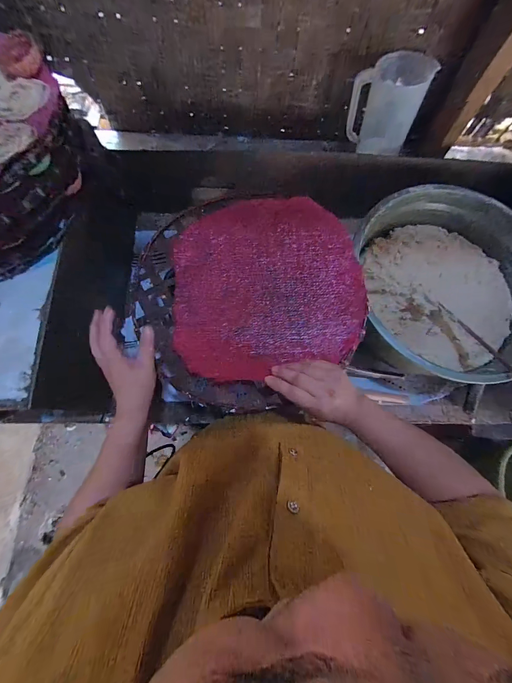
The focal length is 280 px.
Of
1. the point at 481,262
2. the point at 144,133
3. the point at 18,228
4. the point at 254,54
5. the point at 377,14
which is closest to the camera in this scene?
the point at 18,228

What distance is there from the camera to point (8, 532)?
113.2 centimetres

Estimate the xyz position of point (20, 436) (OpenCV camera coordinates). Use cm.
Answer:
(-98.4, 39.7, 116.3)

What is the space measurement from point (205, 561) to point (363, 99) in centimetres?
80.7

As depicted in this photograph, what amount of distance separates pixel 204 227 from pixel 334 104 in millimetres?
458

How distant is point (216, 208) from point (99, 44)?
413 millimetres

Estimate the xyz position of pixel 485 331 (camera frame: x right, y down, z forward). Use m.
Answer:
(0.478, -0.022, 0.570)

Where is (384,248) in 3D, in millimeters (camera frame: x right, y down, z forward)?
(295, -212, 628)

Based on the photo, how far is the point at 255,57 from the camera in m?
0.551

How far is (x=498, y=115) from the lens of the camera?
661 mm

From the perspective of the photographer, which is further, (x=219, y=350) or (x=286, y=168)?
(x=286, y=168)

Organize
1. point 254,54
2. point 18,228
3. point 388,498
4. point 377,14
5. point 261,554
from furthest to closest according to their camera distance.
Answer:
point 254,54 > point 377,14 > point 18,228 > point 388,498 > point 261,554

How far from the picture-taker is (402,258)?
61.8 centimetres

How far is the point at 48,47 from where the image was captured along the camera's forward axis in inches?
21.21

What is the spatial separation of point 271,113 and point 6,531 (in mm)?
1738

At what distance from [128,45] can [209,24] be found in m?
0.168

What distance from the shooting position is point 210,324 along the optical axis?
0.439m

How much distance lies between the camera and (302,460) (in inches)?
11.86

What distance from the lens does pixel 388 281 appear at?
60.8 cm

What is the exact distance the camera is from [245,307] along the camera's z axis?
45.8 centimetres

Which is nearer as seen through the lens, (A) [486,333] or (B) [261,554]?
(B) [261,554]

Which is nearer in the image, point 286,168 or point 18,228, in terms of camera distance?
point 18,228

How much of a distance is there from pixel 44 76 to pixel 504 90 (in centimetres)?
90.7
